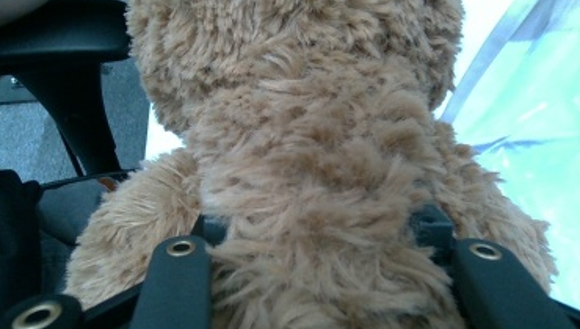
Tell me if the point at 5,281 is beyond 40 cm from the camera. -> No.
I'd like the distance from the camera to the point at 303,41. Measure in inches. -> 3.5 in.
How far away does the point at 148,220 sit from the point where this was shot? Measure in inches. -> 3.7 in.
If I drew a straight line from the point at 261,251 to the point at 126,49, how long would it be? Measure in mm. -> 354 mm.
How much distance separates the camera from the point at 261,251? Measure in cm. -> 7.3 cm.
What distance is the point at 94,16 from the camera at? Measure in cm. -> 36.4 cm.
